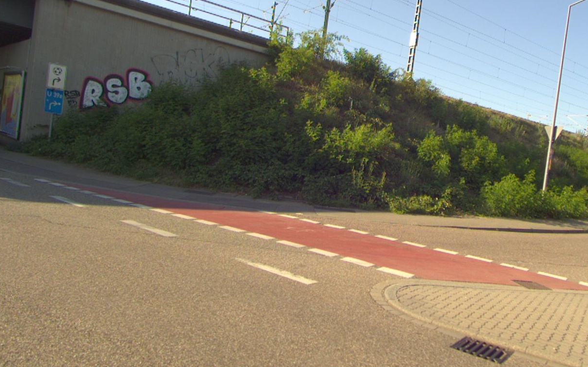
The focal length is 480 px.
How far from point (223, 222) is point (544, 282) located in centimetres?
618

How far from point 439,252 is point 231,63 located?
17.6 meters

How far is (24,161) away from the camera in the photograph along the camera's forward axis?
16948 millimetres

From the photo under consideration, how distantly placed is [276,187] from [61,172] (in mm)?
6583

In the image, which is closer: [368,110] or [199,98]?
[199,98]

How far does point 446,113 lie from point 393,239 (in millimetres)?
19177

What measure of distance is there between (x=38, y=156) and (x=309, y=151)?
32.3 ft

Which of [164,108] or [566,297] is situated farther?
[164,108]

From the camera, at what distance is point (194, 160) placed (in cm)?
1636

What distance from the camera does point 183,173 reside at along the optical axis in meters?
16.4

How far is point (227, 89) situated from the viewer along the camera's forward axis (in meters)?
20.8

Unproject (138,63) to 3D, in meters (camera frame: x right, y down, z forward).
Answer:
(-6.79, -5.16, 22.43)

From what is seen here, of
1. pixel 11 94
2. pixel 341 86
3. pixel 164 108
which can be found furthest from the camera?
pixel 11 94

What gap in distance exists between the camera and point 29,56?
21.2m

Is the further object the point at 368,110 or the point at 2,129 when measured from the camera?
the point at 2,129

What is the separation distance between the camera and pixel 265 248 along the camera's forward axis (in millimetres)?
7930

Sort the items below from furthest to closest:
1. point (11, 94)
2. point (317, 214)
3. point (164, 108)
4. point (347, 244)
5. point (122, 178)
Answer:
point (11, 94) > point (164, 108) > point (122, 178) > point (317, 214) > point (347, 244)

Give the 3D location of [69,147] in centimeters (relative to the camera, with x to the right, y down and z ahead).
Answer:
(-802, -127, 1869)

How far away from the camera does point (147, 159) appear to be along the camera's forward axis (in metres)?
17.3

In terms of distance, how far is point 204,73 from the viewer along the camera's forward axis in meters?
23.8

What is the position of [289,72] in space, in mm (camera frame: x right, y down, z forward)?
(-144, -5071, 22880)

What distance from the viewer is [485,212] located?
661 inches

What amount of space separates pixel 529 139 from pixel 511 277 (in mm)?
27898
